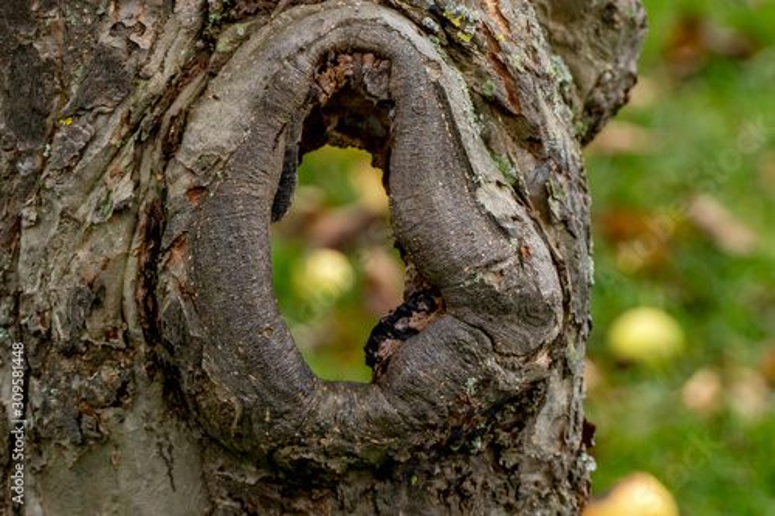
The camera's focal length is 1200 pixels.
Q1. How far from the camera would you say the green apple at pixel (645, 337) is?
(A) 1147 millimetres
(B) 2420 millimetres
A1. A

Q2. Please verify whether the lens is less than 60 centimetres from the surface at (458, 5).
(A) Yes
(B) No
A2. B

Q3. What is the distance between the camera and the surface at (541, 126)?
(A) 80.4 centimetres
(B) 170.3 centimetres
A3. A

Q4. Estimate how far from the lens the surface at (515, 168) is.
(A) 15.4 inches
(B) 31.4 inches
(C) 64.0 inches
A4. B

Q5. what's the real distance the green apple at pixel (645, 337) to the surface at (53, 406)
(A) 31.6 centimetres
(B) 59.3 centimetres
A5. B

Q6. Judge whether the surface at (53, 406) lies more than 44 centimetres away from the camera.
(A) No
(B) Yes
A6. B

